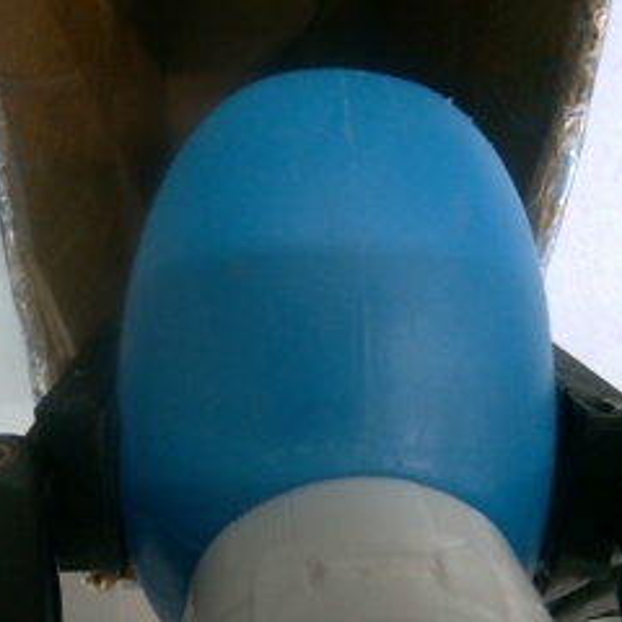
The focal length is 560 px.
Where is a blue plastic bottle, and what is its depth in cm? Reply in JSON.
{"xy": [338, 356], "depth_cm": 6.7}
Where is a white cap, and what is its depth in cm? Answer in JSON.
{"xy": [322, 550], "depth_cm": 5.2}
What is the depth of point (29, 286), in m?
0.110
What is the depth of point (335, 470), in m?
0.064
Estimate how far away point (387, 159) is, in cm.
7.5
